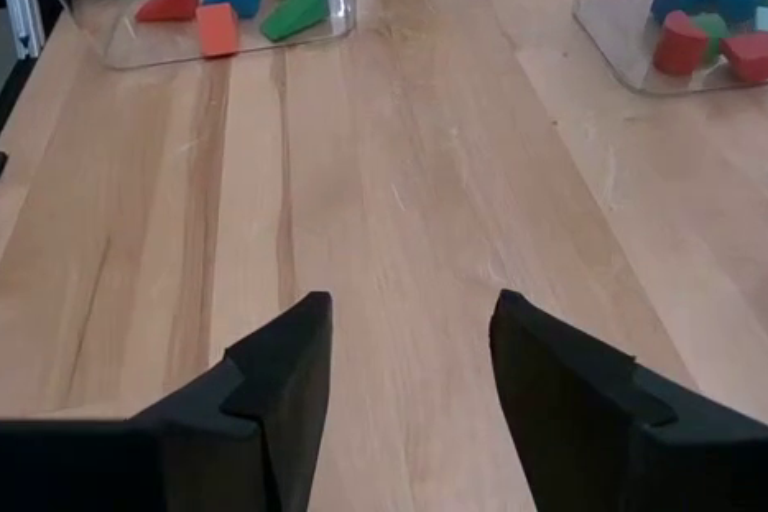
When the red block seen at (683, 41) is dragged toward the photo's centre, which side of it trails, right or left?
right

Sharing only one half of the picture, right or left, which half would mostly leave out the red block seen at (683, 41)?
left

